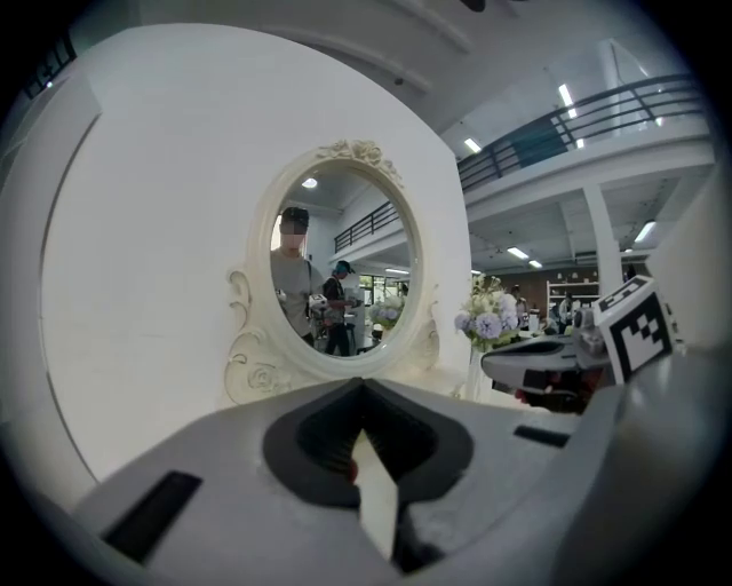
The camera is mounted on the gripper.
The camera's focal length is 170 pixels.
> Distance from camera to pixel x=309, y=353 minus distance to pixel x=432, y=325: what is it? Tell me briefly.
Around -8.6 inches, I think.
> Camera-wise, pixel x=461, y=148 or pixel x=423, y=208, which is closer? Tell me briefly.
Pretty sure it's pixel x=423, y=208.
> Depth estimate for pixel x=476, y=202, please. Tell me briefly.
97.5 inches, roughly.
